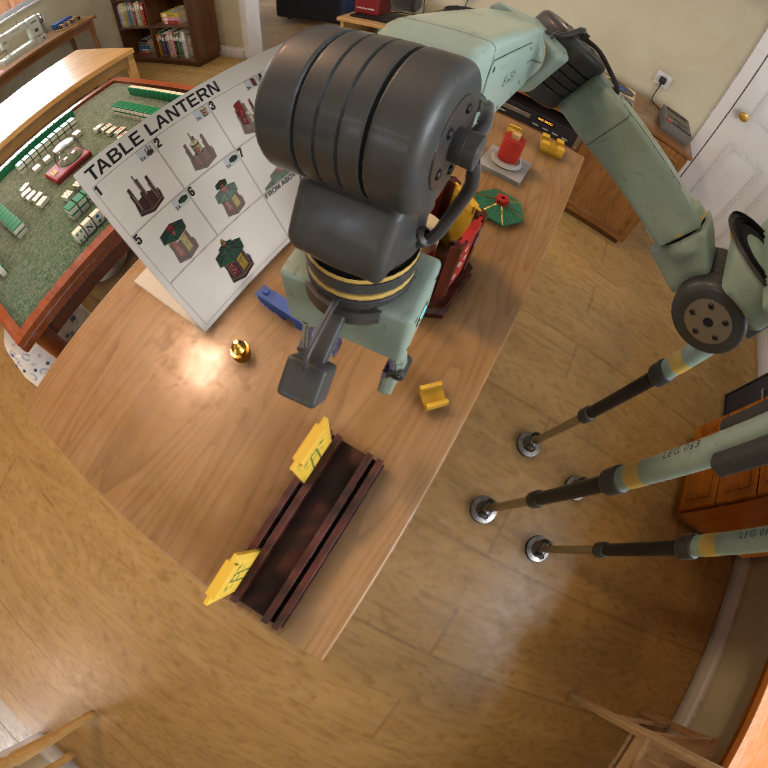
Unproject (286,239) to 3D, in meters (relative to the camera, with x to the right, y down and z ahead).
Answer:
(-0.161, -0.239, 0.610)

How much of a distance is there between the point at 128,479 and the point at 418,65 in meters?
0.57

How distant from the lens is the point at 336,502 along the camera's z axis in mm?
456

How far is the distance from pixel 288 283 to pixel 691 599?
1971mm

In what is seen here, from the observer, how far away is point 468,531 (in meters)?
1.24

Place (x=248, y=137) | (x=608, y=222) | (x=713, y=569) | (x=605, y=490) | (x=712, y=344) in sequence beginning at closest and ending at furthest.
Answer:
(x=712, y=344)
(x=248, y=137)
(x=605, y=490)
(x=713, y=569)
(x=608, y=222)

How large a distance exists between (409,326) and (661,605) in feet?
5.77

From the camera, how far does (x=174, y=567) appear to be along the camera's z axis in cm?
110.1

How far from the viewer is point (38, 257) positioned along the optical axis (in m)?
0.65

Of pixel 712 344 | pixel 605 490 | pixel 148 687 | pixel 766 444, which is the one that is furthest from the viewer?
pixel 148 687

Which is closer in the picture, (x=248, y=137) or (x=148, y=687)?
(x=248, y=137)

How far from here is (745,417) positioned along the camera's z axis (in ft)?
1.12

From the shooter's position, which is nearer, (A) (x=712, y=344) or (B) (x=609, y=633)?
(A) (x=712, y=344)

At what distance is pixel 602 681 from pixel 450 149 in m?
1.74

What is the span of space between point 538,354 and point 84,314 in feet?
5.60

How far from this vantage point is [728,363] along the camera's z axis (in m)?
1.64

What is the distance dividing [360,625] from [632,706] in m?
1.23

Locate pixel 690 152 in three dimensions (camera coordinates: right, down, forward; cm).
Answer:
(135.4, -102.3, 115.7)

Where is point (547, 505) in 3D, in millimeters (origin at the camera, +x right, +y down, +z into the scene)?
(590, 438, 1296)

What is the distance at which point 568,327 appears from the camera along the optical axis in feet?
5.18

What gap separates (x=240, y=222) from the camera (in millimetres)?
534

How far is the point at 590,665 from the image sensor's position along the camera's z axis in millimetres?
1076

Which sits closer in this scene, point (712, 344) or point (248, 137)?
point (712, 344)
